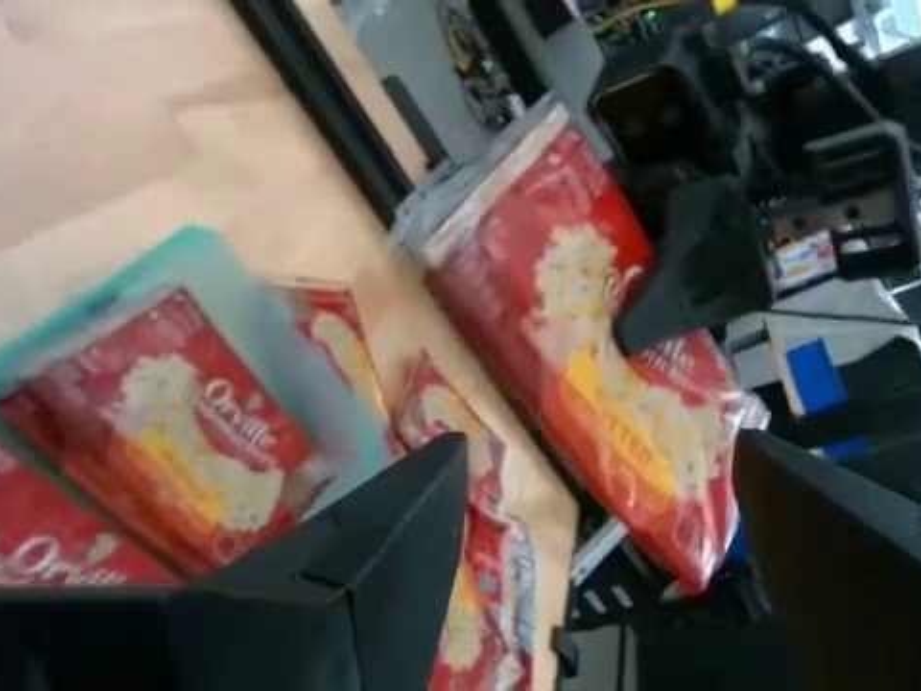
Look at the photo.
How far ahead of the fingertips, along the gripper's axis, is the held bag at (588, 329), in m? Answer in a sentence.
For the fingertips to be even with the held bag at (588, 329), the arm must advance 0.091 m.
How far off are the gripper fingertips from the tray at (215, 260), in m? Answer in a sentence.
From the fingertips, the distance to the tray at (215, 260) comes to 0.336 m.
